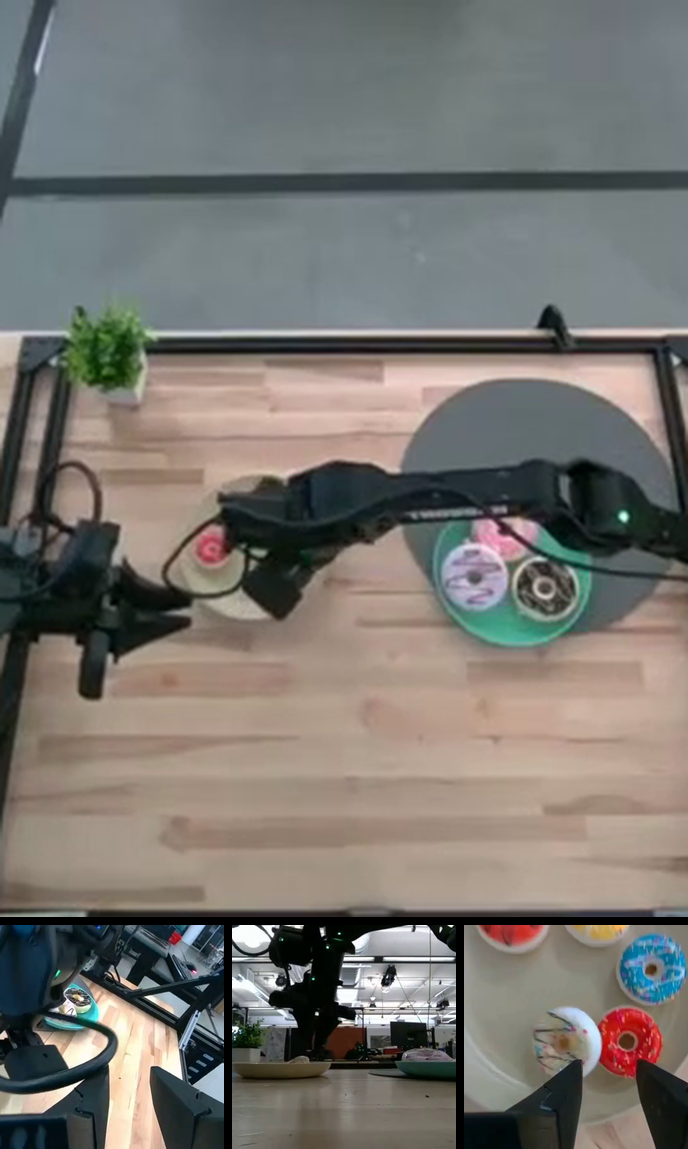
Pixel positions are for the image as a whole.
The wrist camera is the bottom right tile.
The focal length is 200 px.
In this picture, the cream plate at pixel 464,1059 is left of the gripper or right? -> Left!
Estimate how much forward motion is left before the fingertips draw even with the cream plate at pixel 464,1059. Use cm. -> It's 3.5cm.
